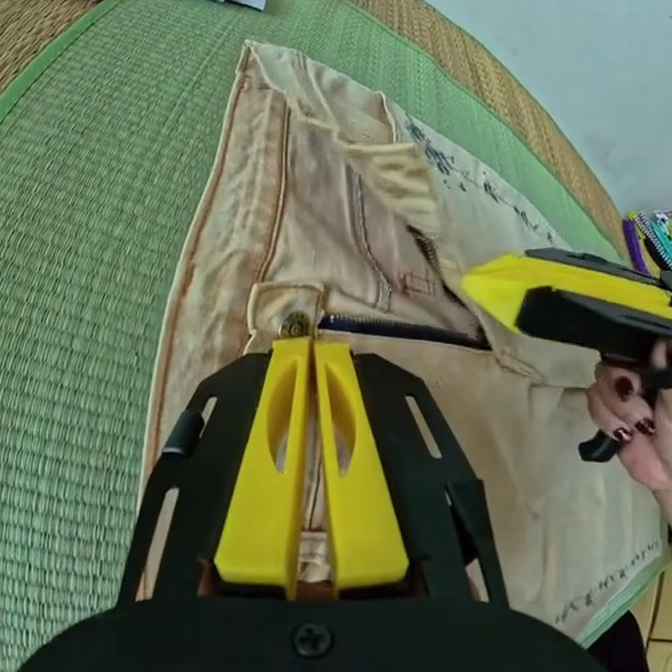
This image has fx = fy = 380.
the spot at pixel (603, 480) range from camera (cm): 45.3
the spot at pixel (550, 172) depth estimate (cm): 68.2
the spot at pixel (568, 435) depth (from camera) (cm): 40.0
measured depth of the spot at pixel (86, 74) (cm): 20.3
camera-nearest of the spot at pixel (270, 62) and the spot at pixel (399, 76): spot at pixel (270, 62)
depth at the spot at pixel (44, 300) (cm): 16.0
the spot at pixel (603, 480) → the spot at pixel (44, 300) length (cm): 66.5
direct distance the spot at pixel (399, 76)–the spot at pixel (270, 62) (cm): 22.0
